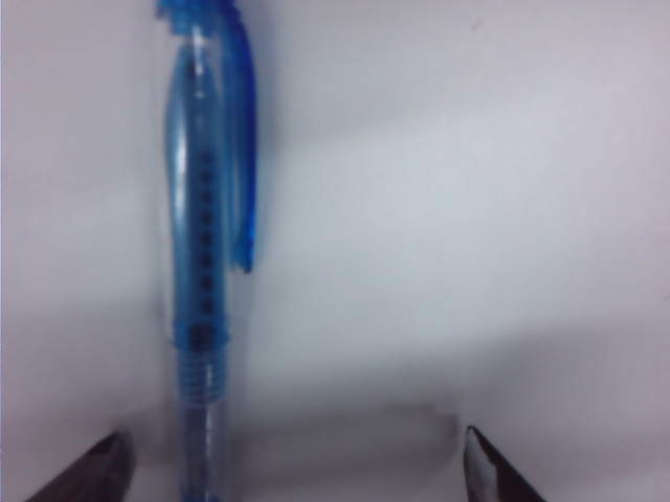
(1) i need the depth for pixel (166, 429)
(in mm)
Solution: 110 mm.
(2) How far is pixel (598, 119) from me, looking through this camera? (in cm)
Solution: 9 cm.
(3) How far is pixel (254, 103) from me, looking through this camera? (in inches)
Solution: 3 in.
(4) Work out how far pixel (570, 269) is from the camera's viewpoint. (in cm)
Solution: 10 cm.
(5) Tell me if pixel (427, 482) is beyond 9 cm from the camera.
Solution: Yes.
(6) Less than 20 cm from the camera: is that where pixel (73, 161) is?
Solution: Yes.
